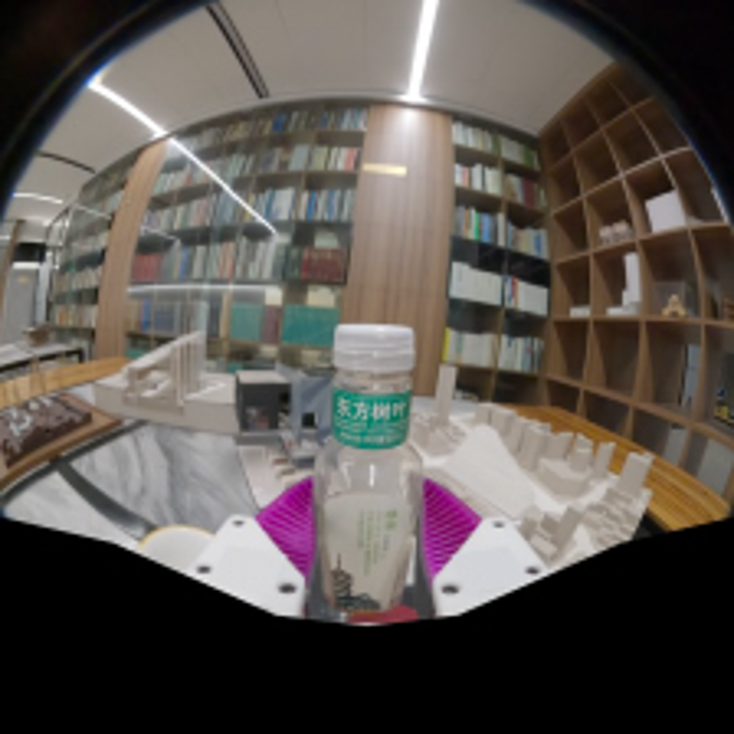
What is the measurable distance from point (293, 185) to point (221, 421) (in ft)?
7.16

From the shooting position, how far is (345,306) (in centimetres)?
205.6

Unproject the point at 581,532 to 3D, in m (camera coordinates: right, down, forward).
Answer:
(0.383, 0.298, 0.326)

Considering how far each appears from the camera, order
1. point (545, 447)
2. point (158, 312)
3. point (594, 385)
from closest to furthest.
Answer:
point (545, 447) < point (594, 385) < point (158, 312)

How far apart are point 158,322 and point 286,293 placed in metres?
1.32

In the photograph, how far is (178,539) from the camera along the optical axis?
19.0 cm

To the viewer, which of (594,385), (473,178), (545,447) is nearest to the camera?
(545,447)

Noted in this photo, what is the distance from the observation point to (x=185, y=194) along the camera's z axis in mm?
1967

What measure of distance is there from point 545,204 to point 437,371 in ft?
6.15

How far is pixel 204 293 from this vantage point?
2.06m

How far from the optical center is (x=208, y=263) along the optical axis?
2.02m

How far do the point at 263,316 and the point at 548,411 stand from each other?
7.144 ft

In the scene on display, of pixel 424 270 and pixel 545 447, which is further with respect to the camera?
pixel 424 270

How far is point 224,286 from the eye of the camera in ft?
6.75

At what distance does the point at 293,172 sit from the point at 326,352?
153.5 cm

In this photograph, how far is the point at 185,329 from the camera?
2.10 metres

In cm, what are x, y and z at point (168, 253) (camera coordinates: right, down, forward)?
(-183.8, -103.7, 201.3)

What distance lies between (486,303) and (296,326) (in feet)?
4.84

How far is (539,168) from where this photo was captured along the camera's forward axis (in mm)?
1832

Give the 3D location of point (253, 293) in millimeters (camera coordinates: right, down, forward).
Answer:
(-896, -575, 2091)

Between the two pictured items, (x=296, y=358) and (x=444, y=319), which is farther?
(x=296, y=358)

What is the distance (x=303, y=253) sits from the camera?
6.623 ft
